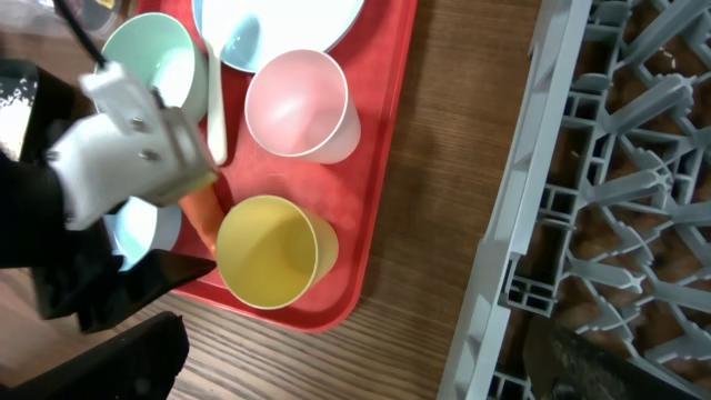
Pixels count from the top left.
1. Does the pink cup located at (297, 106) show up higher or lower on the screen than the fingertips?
higher
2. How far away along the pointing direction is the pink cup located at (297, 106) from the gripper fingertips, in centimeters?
22.8
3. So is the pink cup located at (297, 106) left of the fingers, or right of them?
left
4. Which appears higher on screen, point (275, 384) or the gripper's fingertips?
the gripper's fingertips
